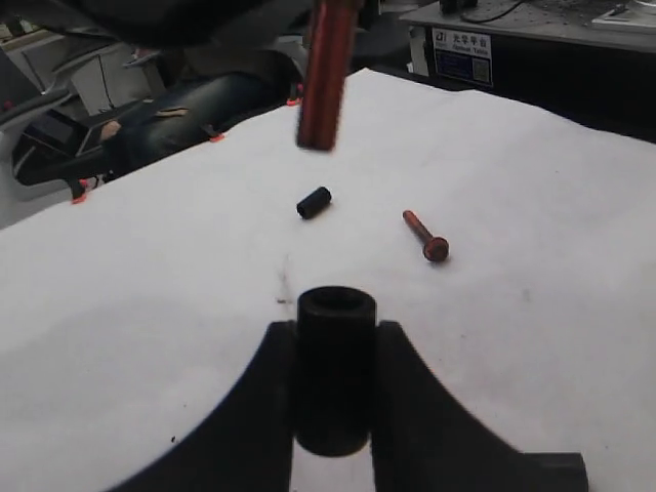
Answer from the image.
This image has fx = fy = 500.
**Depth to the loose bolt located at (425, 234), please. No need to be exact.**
Depth: 40 centimeters.

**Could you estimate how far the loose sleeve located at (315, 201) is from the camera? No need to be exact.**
Around 48 centimeters.

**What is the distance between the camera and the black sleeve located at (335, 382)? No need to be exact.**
Its depth is about 10 centimeters.

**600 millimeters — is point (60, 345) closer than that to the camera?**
Yes

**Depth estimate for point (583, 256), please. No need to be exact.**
36 centimeters.

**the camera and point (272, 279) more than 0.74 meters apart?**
No

